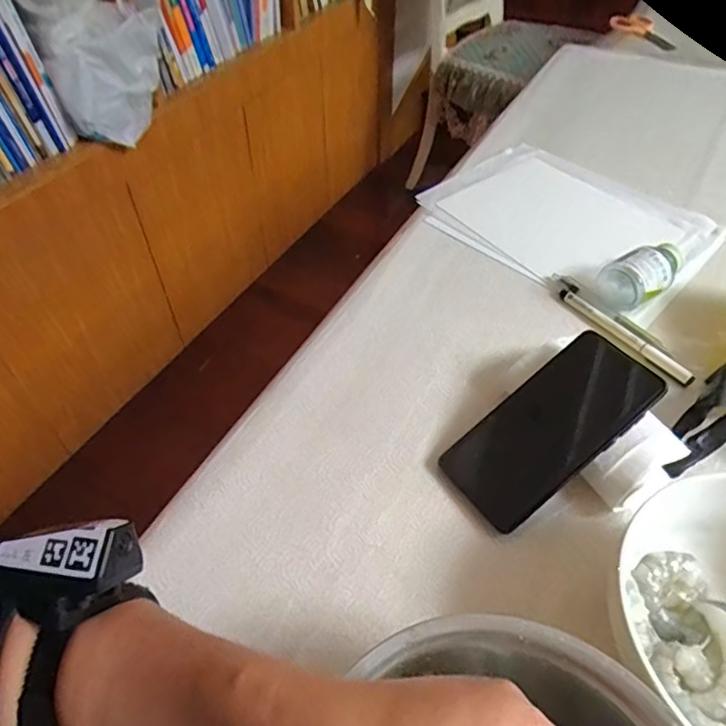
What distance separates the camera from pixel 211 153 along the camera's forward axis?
1500mm

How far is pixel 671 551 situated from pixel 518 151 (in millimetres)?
560

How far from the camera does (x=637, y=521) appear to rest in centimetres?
34.1

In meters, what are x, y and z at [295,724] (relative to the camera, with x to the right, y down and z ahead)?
(-0.025, 0.135, 0.213)

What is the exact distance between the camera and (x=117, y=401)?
1397 mm

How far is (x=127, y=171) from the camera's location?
3.986 ft

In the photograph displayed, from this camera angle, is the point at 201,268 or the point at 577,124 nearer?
the point at 577,124

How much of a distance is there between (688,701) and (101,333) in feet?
4.155

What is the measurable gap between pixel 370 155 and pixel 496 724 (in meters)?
2.362

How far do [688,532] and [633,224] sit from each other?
40.3cm

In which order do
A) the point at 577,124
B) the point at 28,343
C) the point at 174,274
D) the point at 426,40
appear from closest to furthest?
1. the point at 577,124
2. the point at 28,343
3. the point at 174,274
4. the point at 426,40

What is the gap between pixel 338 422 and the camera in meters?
0.485

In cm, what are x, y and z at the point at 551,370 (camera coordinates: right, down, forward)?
(14.9, 0.6, 45.0)

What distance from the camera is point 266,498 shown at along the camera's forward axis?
1.438 ft

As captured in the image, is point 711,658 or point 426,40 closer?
point 711,658

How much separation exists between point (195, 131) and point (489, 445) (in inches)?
49.27

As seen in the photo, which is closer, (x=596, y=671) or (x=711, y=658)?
(x=596, y=671)

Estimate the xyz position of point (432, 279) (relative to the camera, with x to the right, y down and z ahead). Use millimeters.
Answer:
(74, -90, 604)

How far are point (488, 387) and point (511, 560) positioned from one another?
0.139 m

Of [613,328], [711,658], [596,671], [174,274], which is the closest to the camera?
[596,671]

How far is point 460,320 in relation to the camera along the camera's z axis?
0.562 m

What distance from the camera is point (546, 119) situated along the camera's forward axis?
0.843m

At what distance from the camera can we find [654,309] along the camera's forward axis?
565 millimetres
